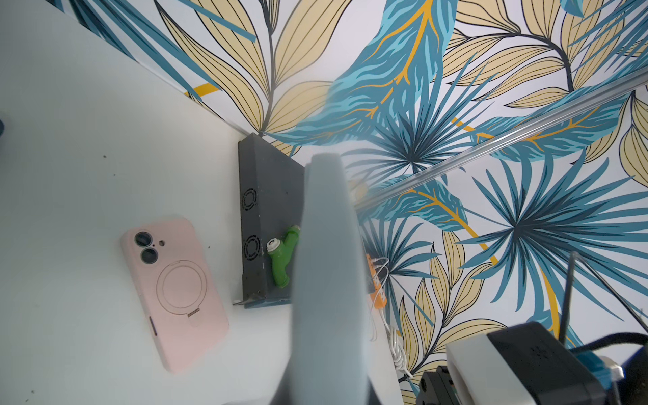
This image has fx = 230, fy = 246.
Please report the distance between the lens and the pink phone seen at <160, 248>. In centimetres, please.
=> ~25.6 centimetres
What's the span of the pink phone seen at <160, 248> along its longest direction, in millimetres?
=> ~148 millimetres
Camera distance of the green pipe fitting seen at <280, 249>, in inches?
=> ~13.4 inches
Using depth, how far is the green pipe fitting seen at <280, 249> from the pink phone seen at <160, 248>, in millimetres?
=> ~147 millimetres
